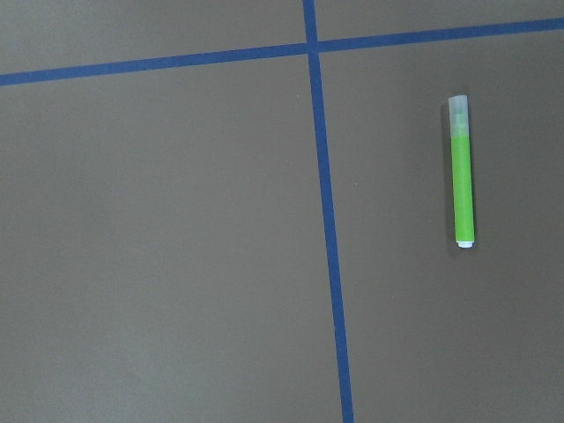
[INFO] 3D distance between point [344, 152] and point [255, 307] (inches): 6.5
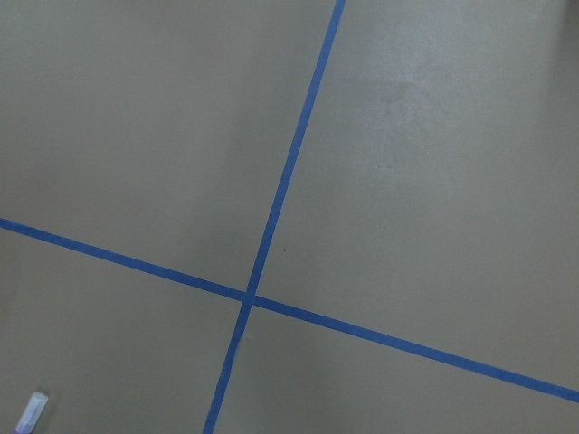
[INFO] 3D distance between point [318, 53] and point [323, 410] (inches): 14.5
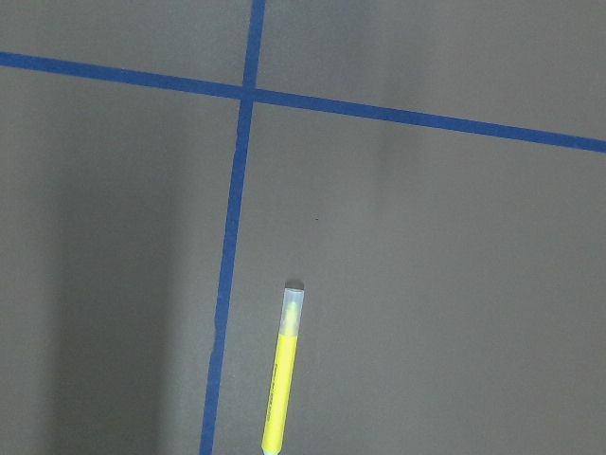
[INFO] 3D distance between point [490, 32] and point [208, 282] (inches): 12.0
